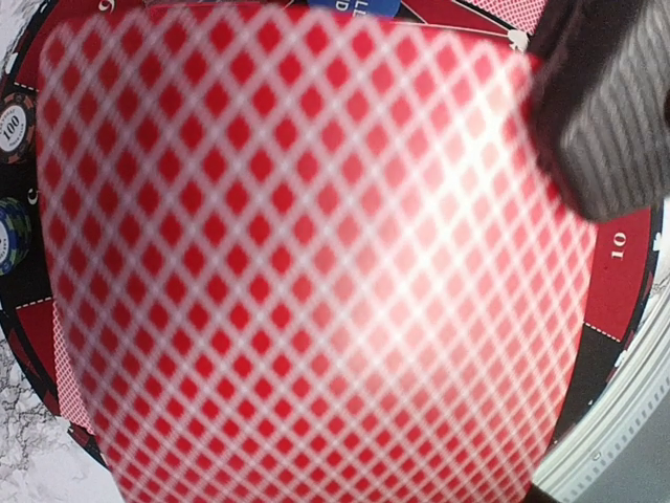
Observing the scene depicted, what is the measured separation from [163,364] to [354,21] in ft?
0.132

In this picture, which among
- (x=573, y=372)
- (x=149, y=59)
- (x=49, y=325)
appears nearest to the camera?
(x=149, y=59)

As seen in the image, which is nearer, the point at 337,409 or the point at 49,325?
the point at 337,409

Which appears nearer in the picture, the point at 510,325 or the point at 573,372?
the point at 510,325

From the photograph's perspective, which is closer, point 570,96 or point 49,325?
point 570,96

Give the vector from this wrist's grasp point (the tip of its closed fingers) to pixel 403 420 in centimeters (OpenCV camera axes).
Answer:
(0.7, -3.3, -5.3)

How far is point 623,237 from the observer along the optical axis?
7.63 inches

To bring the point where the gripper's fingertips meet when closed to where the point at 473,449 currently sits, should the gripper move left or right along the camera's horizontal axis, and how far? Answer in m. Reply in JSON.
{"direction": "right", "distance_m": 0.017}

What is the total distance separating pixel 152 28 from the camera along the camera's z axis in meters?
0.025

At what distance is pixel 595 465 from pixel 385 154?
1.275ft

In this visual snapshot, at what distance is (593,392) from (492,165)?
28.2cm

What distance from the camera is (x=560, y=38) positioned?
28 mm

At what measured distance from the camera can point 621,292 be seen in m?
0.202

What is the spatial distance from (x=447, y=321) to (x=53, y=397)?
25.9 centimetres

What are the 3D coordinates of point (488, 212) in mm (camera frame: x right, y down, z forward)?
(16, -5, 35)

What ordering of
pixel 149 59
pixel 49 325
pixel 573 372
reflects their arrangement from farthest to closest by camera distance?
pixel 573 372
pixel 49 325
pixel 149 59

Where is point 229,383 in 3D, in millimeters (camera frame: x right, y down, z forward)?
(-12, 14, 36)

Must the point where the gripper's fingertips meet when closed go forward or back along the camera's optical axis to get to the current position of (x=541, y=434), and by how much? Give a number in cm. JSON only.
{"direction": "back", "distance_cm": 4.9}

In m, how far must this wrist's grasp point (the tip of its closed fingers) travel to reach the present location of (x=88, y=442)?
0.209

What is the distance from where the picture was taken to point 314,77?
0.095 ft

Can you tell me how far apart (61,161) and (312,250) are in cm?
2.8

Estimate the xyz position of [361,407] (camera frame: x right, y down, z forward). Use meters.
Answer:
(0.002, 0.017, 0.039)

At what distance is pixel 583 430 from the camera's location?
0.751 feet

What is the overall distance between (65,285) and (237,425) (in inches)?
1.01

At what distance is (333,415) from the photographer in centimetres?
3.8

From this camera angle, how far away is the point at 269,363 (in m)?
0.036

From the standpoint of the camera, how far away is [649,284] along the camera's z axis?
0.674ft
